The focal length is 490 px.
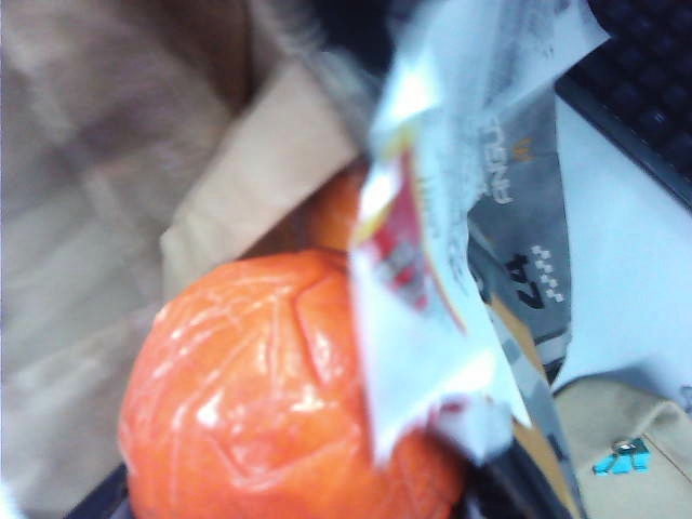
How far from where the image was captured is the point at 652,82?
1.065 feet

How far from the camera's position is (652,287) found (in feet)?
1.108

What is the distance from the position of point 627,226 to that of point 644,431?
0.137m

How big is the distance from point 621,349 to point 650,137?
0.145 meters

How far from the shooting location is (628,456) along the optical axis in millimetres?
325

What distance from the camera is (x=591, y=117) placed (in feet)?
1.152

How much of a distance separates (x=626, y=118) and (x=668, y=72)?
0.036m

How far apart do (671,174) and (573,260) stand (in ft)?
0.279

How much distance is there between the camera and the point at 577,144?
1.164ft

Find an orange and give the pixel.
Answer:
[260, 389]

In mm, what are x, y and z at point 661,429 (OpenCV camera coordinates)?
(198, 110, 316)

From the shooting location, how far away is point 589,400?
32.4 centimetres

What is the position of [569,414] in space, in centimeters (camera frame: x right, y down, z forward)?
(14.4, 10.4, 32.7)

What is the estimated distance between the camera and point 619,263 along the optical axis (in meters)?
0.343

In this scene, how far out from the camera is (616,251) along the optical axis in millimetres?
344
